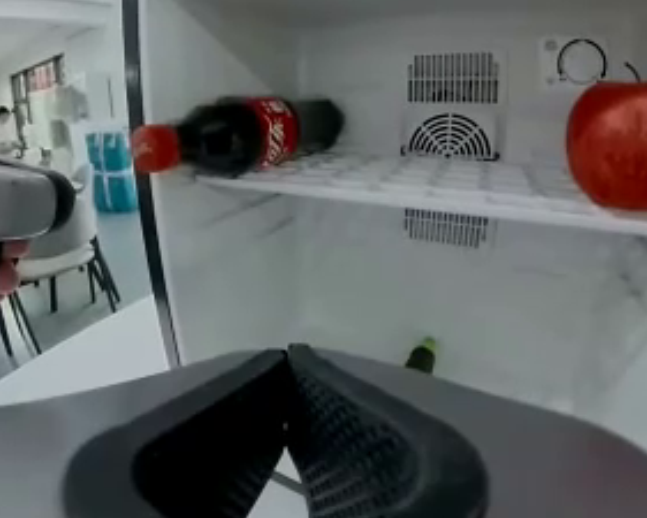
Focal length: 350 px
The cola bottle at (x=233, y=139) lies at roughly 224 mm from the camera.
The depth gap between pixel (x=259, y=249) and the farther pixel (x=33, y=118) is 3403 mm.
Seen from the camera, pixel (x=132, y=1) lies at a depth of 180 mm.
